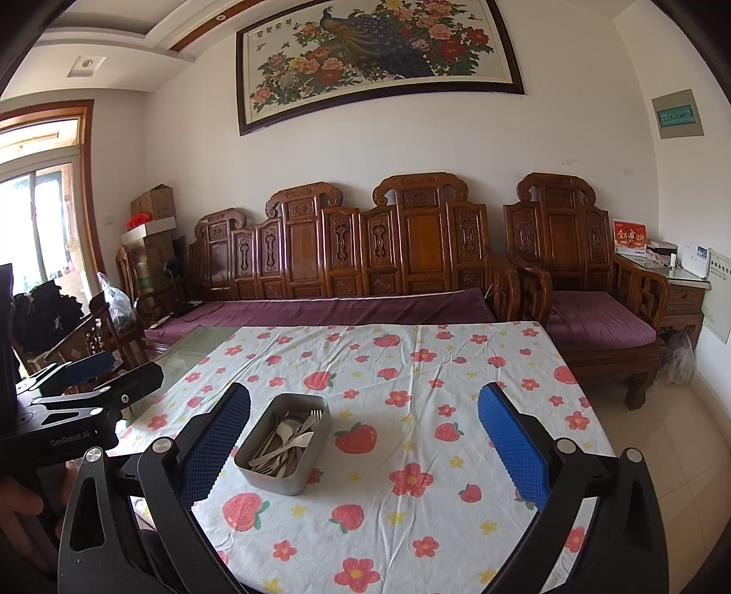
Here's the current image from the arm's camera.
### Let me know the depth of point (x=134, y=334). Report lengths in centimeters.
Roughly 147.5 centimeters.

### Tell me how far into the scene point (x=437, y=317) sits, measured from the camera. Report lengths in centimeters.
I'd estimate 117.7 centimeters.

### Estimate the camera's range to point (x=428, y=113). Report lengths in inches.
49.7 inches, roughly.

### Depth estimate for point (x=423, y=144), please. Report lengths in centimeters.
Roughly 134.1 centimeters.

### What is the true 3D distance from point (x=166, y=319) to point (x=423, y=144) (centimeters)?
I get 194.2 centimeters.

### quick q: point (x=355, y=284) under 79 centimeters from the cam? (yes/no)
no

